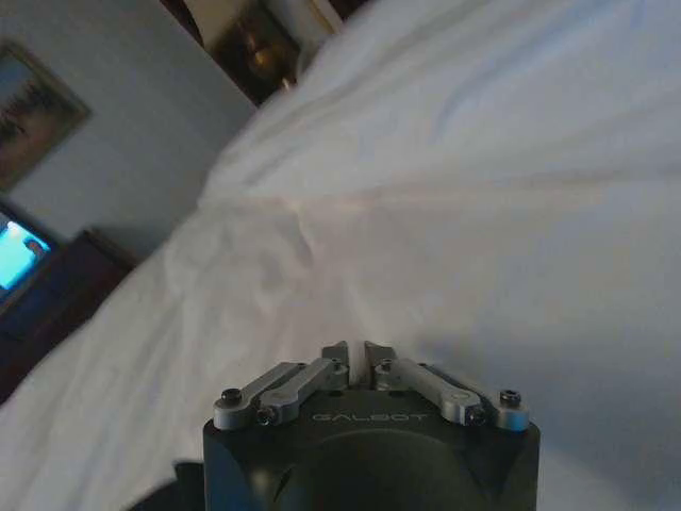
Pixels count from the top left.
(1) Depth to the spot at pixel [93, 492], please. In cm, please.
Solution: 40.1 centimeters
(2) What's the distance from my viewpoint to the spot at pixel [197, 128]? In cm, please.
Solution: 315.0 centimeters
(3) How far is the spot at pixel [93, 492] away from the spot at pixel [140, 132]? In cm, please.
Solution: 306.1 centimeters
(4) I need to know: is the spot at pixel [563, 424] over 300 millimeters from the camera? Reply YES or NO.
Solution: NO
